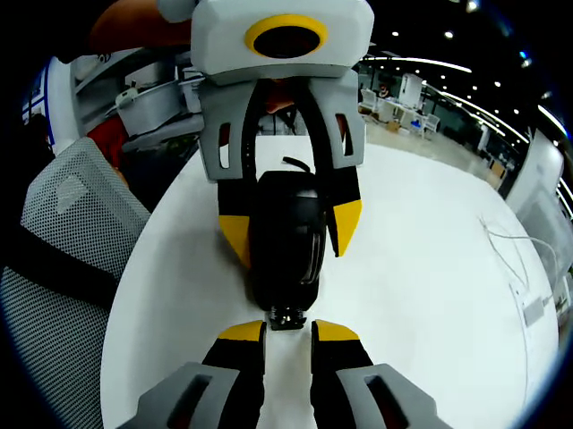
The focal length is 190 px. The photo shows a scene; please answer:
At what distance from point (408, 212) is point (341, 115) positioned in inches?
8.23

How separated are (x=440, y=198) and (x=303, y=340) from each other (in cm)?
35.4

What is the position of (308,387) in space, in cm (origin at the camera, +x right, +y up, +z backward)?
(1.4, -11.6, -10.0)

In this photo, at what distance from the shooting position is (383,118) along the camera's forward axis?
333.1 centimetres

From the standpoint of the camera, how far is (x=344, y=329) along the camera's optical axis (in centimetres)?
8.7

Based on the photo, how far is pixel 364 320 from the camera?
137 millimetres

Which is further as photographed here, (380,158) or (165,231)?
(380,158)

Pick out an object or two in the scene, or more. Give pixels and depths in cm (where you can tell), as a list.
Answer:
- black tape measure (285, 236): 10.3 cm
- grey mesh chair (63, 232)

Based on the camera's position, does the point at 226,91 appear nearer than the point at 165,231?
Yes

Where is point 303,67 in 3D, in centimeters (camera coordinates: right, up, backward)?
(0.7, 7.8, -6.8)

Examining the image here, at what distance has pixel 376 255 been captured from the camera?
18.5cm

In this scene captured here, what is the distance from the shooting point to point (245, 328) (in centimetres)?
9.0

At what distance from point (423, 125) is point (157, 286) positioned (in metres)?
4.92

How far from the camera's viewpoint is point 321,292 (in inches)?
6.11

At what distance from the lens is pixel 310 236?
10.2 centimetres

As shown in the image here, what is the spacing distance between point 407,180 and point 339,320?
306 mm

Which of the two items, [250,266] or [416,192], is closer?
[250,266]

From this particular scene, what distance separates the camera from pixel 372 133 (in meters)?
2.74
